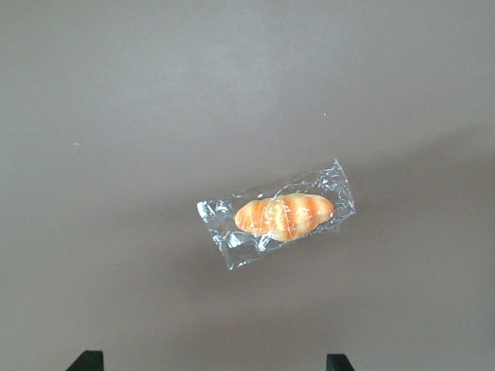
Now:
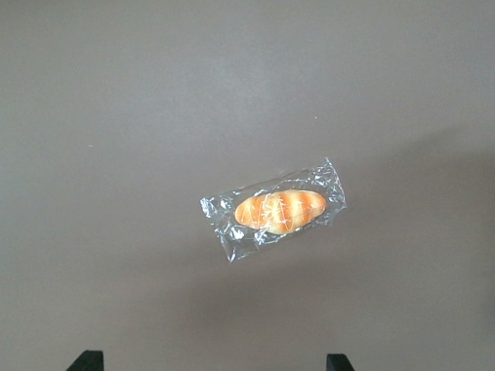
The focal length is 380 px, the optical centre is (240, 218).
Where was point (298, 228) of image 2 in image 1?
[303, 235]
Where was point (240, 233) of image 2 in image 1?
[241, 240]
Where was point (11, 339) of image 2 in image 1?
out of view
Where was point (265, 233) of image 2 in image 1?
[267, 241]
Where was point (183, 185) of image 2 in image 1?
[178, 187]
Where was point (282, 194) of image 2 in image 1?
[287, 200]
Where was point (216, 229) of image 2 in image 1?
[214, 236]
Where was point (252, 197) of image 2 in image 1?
[254, 201]
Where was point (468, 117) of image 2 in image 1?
[492, 115]
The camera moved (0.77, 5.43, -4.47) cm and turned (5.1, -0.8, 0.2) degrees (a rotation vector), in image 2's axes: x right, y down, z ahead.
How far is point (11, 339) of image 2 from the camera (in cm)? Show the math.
Match in image 1: out of view, so can't triangulate
Estimated depth ≈ 61.9 cm
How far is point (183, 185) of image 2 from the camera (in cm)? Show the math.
Match in image 1: (178, 187)
Lens distortion: small
With the camera's turn undone = (178, 187) rotated by (-5.1, 0.8, -0.2) degrees = (184, 221)
Parallax in y = 221 − 185 = 36 px
Pixels from centre = 221 − 218 = 3 px
Depth = (focal length × move down − pixels from centre × move ahead) ÷ parallax = (380 × 5.43 − 3 × (-4.47)) ÷ 36 = (2063.4 − (-13.41)) ÷ 36 = 2076.81 ÷ 36 = 57.7 cm
